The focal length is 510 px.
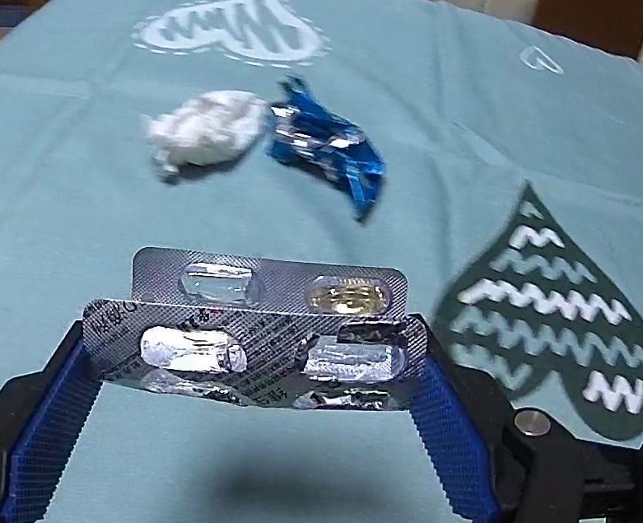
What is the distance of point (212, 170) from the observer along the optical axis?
289 mm

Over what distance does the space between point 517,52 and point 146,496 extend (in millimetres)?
465

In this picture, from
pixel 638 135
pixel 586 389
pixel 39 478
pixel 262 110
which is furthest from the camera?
pixel 638 135

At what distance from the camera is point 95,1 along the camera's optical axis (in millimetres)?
420

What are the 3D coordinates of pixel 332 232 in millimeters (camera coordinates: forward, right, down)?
(272, 6, -15)

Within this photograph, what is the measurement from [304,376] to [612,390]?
210mm

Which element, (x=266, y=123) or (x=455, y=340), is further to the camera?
(x=266, y=123)

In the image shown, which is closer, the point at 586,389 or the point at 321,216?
the point at 586,389

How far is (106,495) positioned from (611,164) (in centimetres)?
38.8

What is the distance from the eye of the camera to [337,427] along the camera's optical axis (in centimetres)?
20.8

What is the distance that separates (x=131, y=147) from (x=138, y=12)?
0.202 metres

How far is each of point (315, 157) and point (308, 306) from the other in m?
0.184

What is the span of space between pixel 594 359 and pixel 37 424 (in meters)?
0.257

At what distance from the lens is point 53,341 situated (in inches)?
8.29

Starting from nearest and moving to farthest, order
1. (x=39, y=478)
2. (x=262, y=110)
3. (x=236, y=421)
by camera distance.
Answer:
(x=39, y=478) → (x=236, y=421) → (x=262, y=110)

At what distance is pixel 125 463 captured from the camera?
0.604 ft

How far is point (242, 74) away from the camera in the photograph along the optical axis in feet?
1.163

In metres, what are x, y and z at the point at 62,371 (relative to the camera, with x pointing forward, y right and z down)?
(0.086, -0.048, 0.022)

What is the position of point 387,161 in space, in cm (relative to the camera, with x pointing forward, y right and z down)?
(31.2, 4.2, -6.1)

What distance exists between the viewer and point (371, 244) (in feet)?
0.888

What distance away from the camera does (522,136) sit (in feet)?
1.140

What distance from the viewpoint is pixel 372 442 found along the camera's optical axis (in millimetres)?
205

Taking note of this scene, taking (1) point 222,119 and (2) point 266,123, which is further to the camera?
(2) point 266,123
